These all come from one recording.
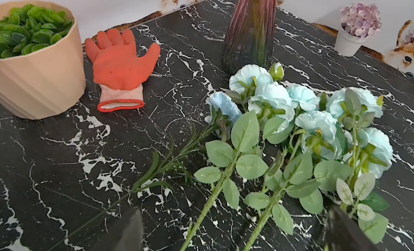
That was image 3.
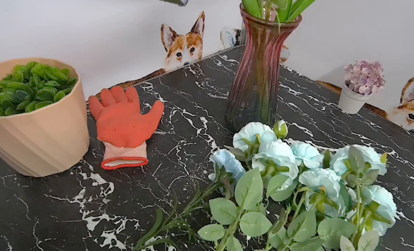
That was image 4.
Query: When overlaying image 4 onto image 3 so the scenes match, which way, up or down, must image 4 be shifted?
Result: up
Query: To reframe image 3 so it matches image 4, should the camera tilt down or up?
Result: up
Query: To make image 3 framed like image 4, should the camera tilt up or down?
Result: up
